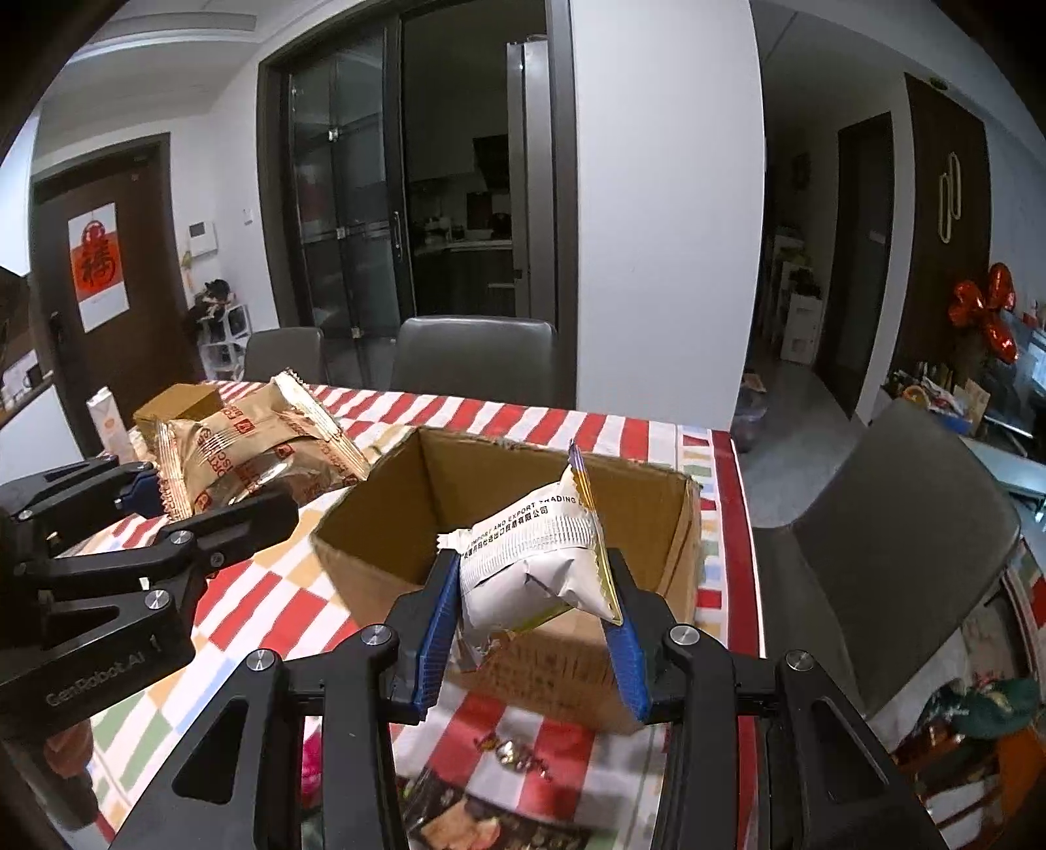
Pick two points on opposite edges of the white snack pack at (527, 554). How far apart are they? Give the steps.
Actual span ≈ 4.0 cm
Edges: (460, 575), (601, 532)
Span in pixels = √((601 − 460)² + (575 − 532)²) = 147 px
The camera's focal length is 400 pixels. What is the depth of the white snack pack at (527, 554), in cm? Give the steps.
Depth = focal length × actual span ÷ span in pixels = 400 × 4.0 ÷ 147 = 10.9 cm
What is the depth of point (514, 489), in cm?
33.2
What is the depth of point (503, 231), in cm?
332.4
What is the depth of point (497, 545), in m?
0.11
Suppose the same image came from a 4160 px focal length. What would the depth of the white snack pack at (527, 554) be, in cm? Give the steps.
Depth = focal length × actual span ÷ span in pixels = 4160 × 4.0 ÷ 147 = 113.2 cm
